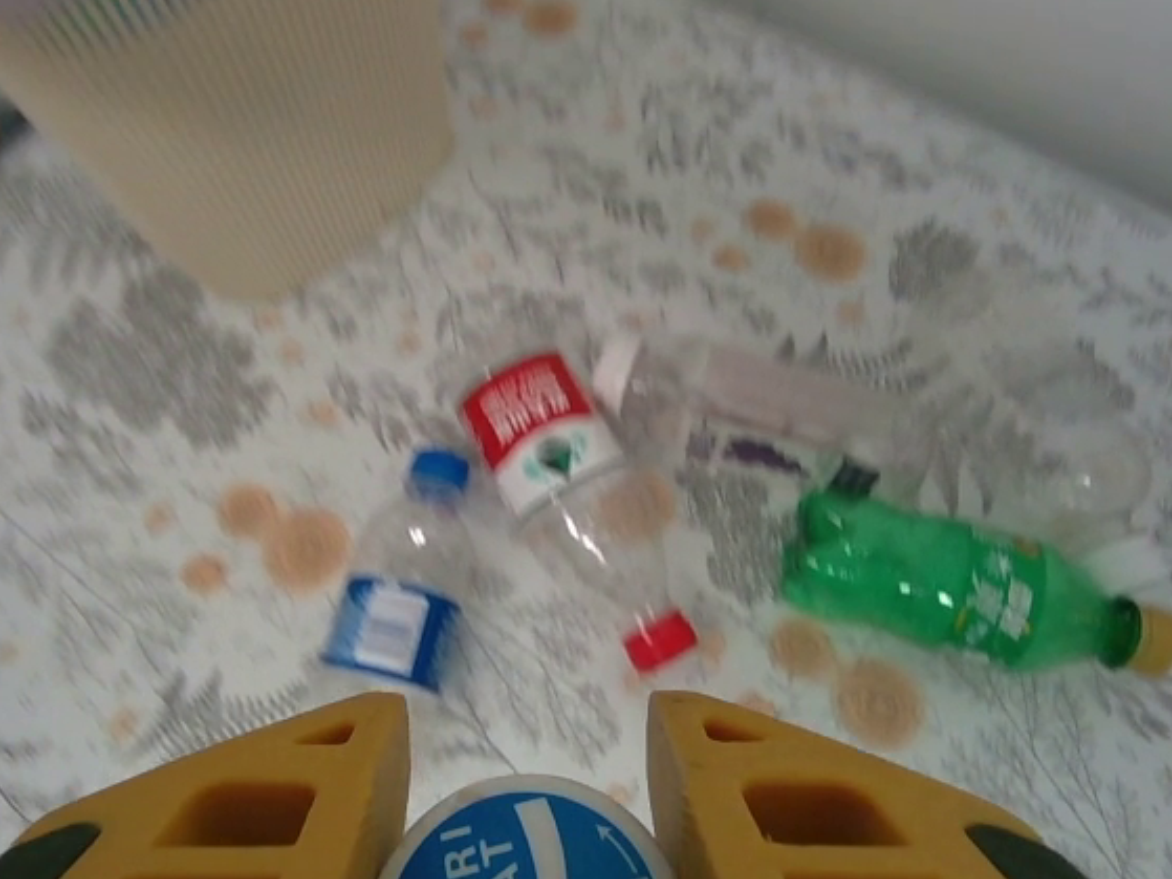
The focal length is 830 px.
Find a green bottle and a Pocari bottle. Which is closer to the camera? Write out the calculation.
Green bottle: pixel (944, 582), depth ≈ 34.4 cm
Pocari bottle: pixel (411, 565), depth ≈ 40.2 cm
Compare the depths: 34.4 < 40.2
Closer: green bottle
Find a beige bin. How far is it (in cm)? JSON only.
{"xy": [244, 87], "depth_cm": 36.7}
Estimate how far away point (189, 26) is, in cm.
32.9
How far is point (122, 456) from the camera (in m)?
0.468
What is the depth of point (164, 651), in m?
0.420
